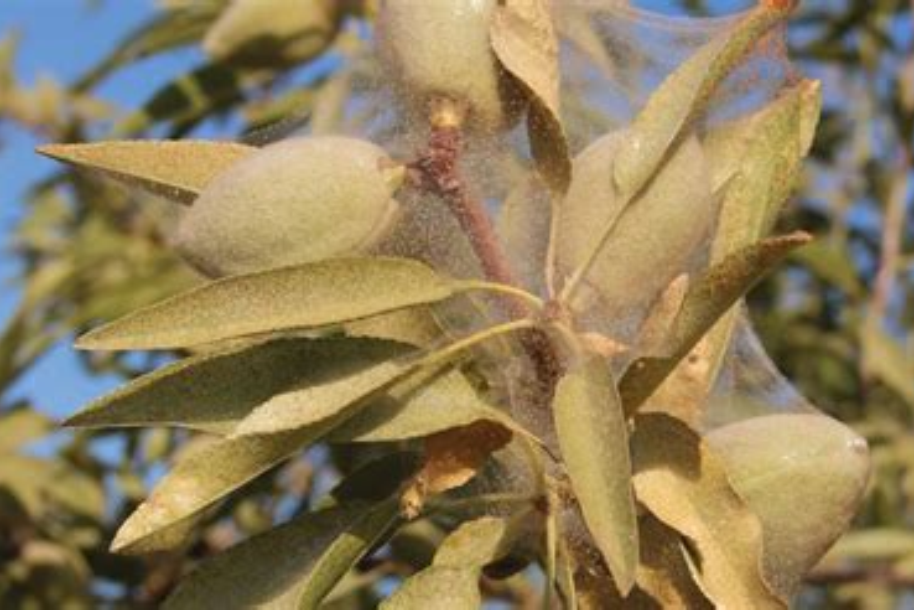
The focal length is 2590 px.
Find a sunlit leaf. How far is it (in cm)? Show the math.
Location: (276, 303)
Edges: (78, 343), (449, 283)
Apparent span = sqrt((449 - 78)^2 + (343 - 283)^2) = 376 px
True span ≈ 5.4 cm
Distance = focal length * true span / apparent span = 2590 * 5.4 / 376 = 37.2 cm
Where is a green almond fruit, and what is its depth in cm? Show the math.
Location: (291, 207)
Edges: (174, 241), (402, 172)
Apparent span = sqrt((402 - 174)^2 + (241 - 172)^2) = 238 px
True span ≈ 3.6 cm
Distance = focal length * true span / apparent span = 2590 * 3.6 / 238 = 39.2 cm
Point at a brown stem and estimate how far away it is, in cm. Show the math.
Location: (476, 226)
Edges: (432, 107), (551, 385)
Apparent span = sqrt((551 - 432)^2 + (385 - 107)^2) = 302 px
True span ≈ 4.7 cm
Distance = focal length * true span / apparent span = 2590 * 4.7 / 302 = 40.3 cm
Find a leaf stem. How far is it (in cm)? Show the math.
Location: (504, 291)
Edges: (459, 283), (543, 301)
Apparent span = sqrt((543 - 459)^2 + (301 - 283)^2) = 86 px
True span ≈ 1.3 cm
Distance = focal length * true span / apparent span = 2590 * 1.3 / 86 = 39.2 cm
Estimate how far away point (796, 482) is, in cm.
39.4
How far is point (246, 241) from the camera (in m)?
0.39
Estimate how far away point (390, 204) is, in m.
0.40
